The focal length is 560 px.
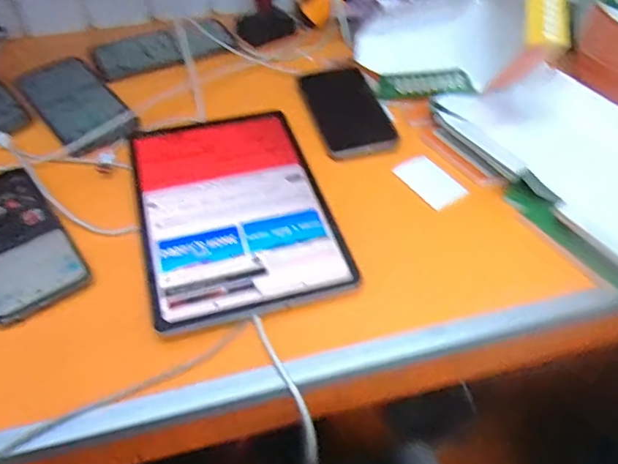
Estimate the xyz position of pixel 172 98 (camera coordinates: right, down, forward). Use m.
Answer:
(-0.146, -0.143, 0.606)

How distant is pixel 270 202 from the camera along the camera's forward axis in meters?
0.510

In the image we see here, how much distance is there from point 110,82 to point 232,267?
1.029ft

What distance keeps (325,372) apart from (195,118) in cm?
31.9

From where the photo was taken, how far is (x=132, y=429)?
38.5 cm

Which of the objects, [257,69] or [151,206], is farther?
[257,69]

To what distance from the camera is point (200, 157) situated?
54.4 cm

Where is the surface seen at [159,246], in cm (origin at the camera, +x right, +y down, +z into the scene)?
(-12.5, 1.2, 47.3)

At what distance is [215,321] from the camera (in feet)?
1.419

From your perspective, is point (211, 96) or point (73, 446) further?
point (211, 96)

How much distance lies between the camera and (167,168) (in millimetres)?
543

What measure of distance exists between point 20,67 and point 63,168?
0.640 feet

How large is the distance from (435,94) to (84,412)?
0.456 metres

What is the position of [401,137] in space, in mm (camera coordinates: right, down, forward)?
(96, -97, 577)

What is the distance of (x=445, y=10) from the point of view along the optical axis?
619 millimetres

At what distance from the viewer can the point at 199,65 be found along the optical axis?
0.657 m

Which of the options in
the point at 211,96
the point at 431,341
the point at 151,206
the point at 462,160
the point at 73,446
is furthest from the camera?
the point at 211,96

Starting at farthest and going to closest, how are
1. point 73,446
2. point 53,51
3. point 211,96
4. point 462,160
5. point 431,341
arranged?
point 53,51 > point 211,96 > point 462,160 > point 431,341 > point 73,446

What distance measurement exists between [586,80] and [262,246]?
0.430 metres

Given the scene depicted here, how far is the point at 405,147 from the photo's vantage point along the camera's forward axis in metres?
0.571

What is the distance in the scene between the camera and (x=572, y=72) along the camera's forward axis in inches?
25.80

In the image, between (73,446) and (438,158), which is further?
(438,158)

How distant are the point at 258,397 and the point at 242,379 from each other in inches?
0.68
